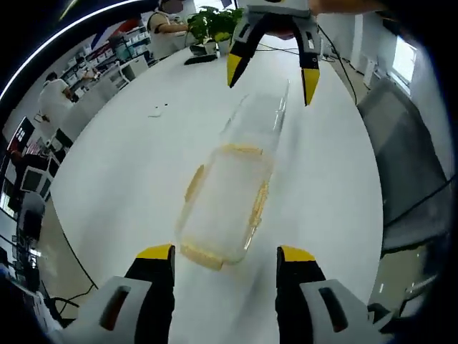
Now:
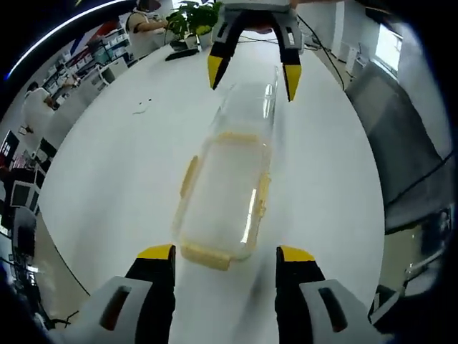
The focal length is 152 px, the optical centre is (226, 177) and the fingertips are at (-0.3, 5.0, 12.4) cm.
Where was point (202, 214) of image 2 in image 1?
[203, 218]
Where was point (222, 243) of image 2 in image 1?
[218, 246]
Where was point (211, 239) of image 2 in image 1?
[209, 242]
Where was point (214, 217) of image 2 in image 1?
[213, 222]
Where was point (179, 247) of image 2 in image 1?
[179, 247]
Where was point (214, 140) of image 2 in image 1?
[220, 152]
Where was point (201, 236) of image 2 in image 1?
[200, 239]
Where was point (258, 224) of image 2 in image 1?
[252, 233]
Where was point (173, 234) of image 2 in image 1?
[176, 232]
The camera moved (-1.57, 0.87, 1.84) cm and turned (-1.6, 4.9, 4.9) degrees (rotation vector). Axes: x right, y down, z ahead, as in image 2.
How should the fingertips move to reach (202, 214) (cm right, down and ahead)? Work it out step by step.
In image 1: (203, 218)
Lens distortion: small
Corrected for the turn = (203, 218) rotated by (1.6, -4.9, -4.9) degrees = (193, 216)
Shift in x = 193 − 202 = -9 px, too small to triangulate
Depth by eye ≈ 19.6 cm
Right of the camera ≈ -3.2 cm
Down from the camera ≈ 4.9 cm
From the fingertips = (right, down, depth) − fingertips = (-3.2, 4.9, 19.6) − (-0.3, 5.0, 12.4) = (-2.9, -0.1, 7.2) cm
Would closing now pinch that exact spot? no
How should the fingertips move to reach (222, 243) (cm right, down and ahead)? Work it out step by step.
In image 1: (218, 246)
Lens distortion: too large to triangulate
Depth by eye ≈ 17.6 cm
Right of the camera ≈ -0.4 cm
Down from the camera ≈ 8.1 cm
From the fingertips = (right, down, depth) − fingertips = (-0.4, 8.1, 17.6) − (-0.3, 5.0, 12.4) = (-0.1, 3.1, 5.2) cm
Would closing now pinch that exact spot? no
